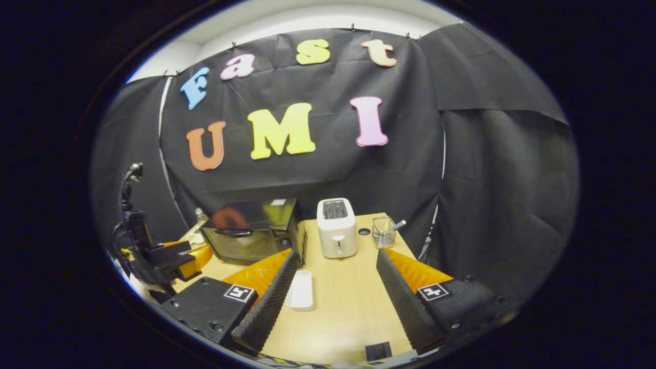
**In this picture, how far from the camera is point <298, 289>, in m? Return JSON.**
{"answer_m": 0.362}

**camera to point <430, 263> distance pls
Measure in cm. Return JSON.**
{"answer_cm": 92.4}

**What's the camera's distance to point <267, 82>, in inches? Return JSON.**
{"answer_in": 27.0}

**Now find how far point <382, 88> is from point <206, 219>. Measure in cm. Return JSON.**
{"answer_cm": 109.1}

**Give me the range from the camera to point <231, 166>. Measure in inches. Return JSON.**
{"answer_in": 32.2}

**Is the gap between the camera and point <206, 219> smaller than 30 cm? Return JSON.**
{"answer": false}

